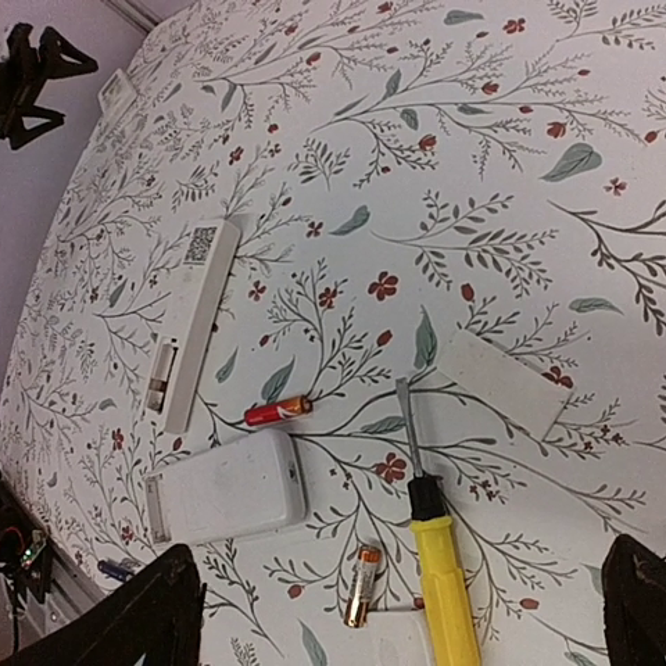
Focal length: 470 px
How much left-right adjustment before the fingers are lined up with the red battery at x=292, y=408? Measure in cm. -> 5.6 cm left
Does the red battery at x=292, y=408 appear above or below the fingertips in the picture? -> above
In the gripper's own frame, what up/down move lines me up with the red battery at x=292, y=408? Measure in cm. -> 5.6 cm down
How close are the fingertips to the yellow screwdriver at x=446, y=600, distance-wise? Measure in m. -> 0.109 m
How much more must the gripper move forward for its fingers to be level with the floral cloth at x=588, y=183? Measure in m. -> 0.166 m
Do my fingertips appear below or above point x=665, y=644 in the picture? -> above
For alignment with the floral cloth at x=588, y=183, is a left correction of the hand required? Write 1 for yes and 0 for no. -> 0
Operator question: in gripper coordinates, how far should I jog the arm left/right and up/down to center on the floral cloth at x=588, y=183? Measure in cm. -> 9.7 cm right, 6.2 cm up
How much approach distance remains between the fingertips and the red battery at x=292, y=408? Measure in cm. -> 14.5 cm
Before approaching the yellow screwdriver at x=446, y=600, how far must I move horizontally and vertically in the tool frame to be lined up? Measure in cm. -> 2.1 cm right, 9.4 cm down
